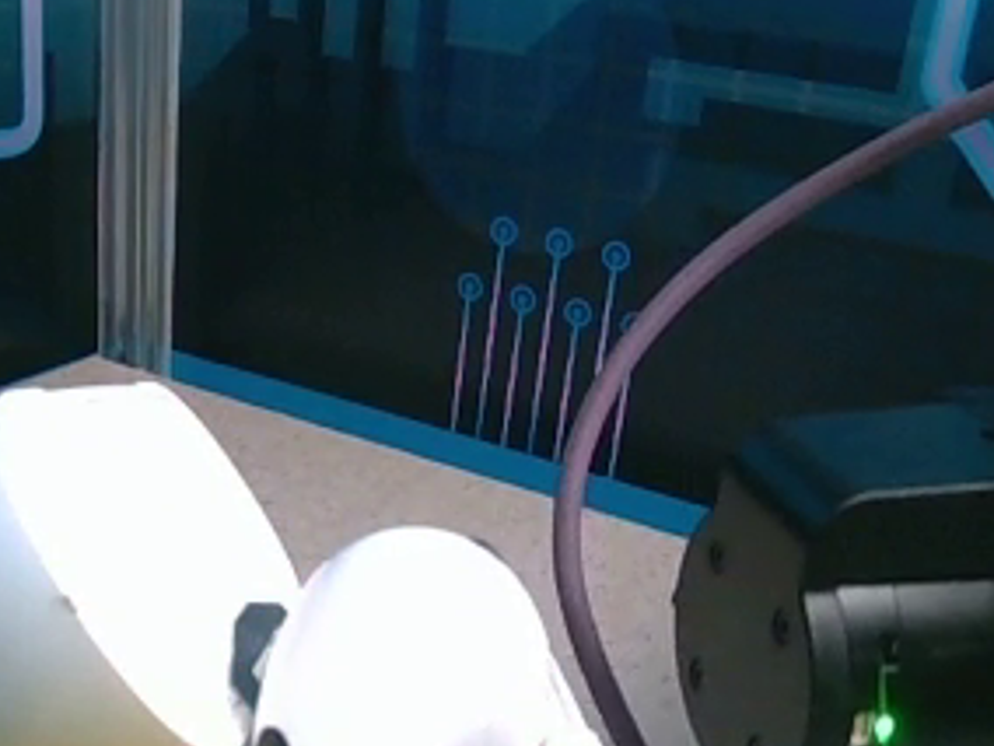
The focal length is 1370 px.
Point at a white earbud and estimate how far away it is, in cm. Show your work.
Pixel: (411, 684)
Endpoints: (262, 695), (546, 651)
Apparent span = sqrt((546 - 262)^2 + (695 - 651)^2) = 287 px
Physical span ≈ 1.6 cm
Depth = focal length * physical span / apparent span = 1370 * 1.6 / 287 = 7.6 cm
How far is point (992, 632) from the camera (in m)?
0.240
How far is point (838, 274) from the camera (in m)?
0.729
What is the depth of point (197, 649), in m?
0.073
